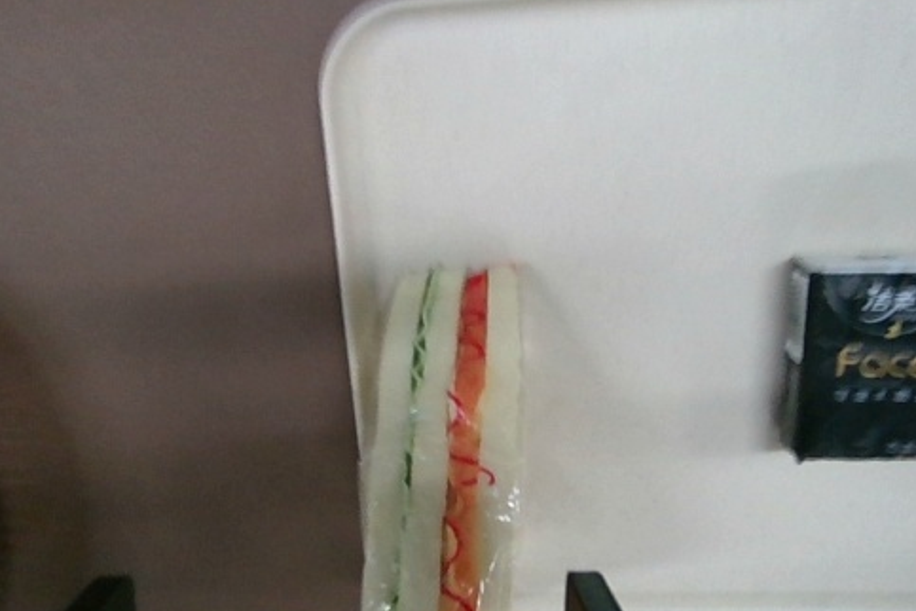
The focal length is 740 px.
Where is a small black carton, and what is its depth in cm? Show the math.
Pixel: (877, 323)
Edges: (869, 457), (884, 257)
Span in pixels = sqrt((884 - 869)**2 + (457 - 257)**2) = 201 px
True span ~ 7.1 cm
Distance from the camera = focal length * true span / span in pixels = 740 * 7.1 / 201 = 26.1 cm
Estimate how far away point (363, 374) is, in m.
0.306
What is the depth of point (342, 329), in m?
0.305
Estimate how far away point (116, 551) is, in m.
0.349
